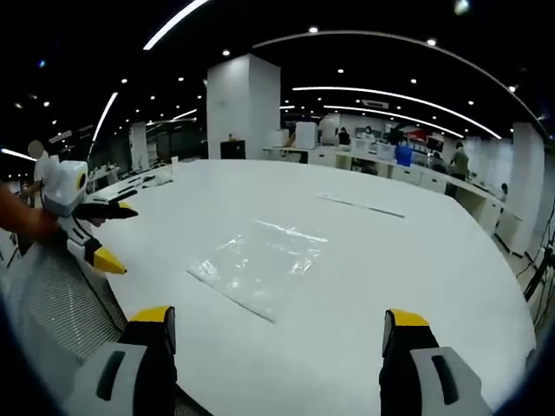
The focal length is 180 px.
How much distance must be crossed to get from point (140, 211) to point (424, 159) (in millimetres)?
4235

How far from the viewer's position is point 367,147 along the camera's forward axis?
2.05 metres

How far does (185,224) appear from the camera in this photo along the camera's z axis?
0.42 metres

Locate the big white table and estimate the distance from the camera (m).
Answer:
[417,260], 0.284 m

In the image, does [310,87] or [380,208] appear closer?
[380,208]

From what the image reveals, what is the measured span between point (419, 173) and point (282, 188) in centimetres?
219.4

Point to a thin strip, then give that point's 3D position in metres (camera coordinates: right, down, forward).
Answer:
(354,204), at (0.241, -0.053, 0.545)

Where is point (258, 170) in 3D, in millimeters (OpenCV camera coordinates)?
(-111, -294, 1012)

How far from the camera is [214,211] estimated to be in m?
0.49

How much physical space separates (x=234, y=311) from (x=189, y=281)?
0.312 ft

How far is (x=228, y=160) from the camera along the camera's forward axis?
1408 mm

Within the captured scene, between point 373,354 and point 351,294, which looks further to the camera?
point 351,294

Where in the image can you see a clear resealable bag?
(260, 264)

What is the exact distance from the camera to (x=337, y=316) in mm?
200

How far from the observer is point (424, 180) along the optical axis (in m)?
1.79

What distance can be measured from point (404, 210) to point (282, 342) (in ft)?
1.91

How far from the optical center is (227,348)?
6.27 inches

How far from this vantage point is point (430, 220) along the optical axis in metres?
0.45

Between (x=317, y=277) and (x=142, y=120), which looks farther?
(x=142, y=120)

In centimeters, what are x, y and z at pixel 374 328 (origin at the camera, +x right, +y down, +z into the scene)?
(11.9, 13.3, 17.5)
